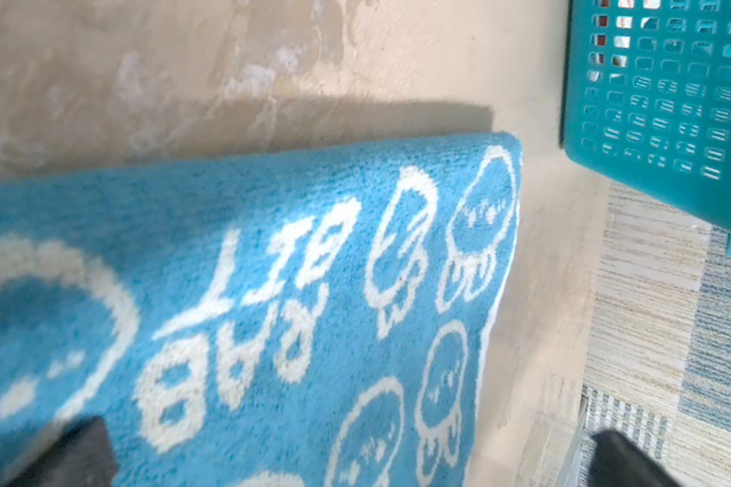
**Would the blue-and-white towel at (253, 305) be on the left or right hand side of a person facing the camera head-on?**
right

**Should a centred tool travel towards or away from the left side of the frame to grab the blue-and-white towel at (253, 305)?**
towards

